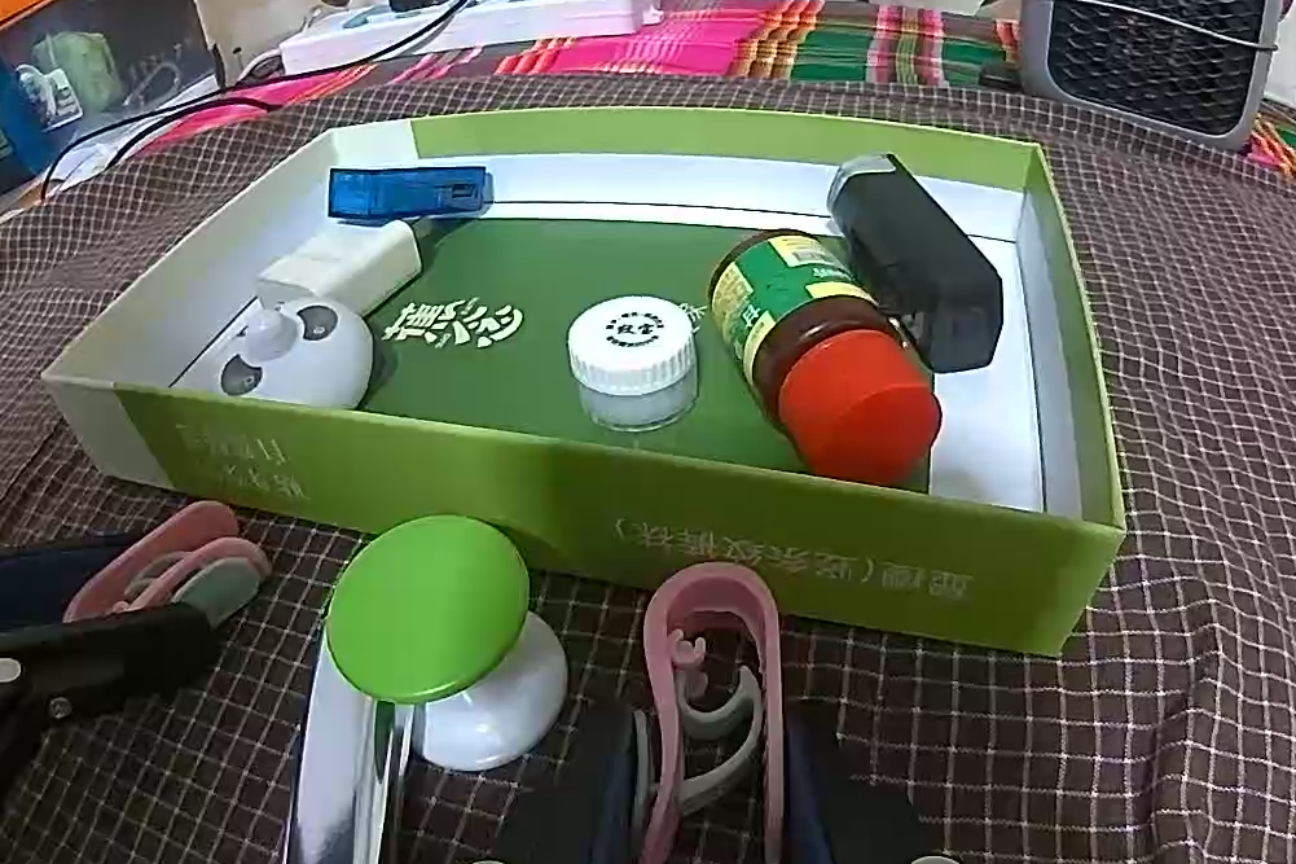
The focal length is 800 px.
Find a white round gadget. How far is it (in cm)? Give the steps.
Pixel: (636, 343)
Opposite edges: (571, 365), (694, 361)
Size in pixels = sqrt((694 - 571)^2 + (365 - 361)^2) = 123 px
True size ≈ 2.5 cm
Depth = focal length * true size / size in pixels = 800 * 2.5 / 123 = 16.3 cm
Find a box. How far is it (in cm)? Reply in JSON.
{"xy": [1010, 536], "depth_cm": 11.0}
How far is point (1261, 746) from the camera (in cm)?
11.1
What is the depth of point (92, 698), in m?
0.110
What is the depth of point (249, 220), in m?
0.210
